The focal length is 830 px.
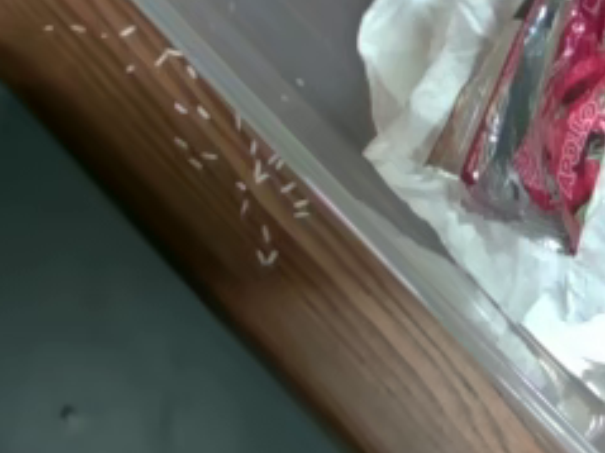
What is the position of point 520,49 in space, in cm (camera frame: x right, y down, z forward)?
(7.0, -5.7, 26.5)

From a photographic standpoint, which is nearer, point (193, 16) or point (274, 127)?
point (274, 127)

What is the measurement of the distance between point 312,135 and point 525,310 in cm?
10.6

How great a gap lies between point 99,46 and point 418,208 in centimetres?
16.0

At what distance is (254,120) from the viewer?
259 millimetres

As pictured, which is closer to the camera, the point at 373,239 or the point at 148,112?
the point at 373,239

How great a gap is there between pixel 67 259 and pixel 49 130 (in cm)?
5.5

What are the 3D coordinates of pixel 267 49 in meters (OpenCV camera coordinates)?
(-0.014, -0.071, 0.340)

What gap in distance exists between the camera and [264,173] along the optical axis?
0.347 meters

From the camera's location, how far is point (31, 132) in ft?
1.179

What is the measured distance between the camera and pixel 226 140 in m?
0.349

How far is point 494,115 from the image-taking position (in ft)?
0.865

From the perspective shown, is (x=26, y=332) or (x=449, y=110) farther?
(x=26, y=332)

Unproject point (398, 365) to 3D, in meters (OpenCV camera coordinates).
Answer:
(0.041, 0.059, 0.344)

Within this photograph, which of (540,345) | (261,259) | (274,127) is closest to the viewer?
(274,127)

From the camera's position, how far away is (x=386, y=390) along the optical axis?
0.345m

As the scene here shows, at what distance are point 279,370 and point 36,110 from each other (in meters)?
0.150

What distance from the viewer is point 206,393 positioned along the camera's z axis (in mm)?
355

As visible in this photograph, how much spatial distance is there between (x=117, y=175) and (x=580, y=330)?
20.1 cm

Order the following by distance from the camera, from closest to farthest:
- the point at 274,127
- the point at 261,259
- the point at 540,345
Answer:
the point at 274,127 < the point at 540,345 < the point at 261,259

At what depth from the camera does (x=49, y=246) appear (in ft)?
1.186

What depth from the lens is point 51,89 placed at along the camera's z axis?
14.13 inches

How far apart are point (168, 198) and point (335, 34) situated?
9.7 centimetres
